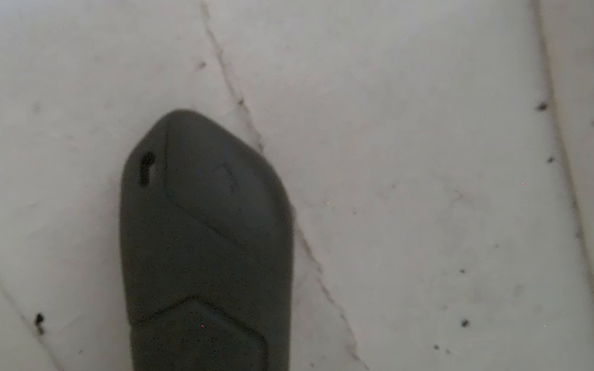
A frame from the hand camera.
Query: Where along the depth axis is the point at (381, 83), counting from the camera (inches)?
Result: 4 in
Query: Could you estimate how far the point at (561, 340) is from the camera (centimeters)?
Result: 13 cm
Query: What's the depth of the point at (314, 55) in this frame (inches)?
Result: 4 in
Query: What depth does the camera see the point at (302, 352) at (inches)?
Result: 4 in
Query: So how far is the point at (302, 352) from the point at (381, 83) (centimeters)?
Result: 7 cm
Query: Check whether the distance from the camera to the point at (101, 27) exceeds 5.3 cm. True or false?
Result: True
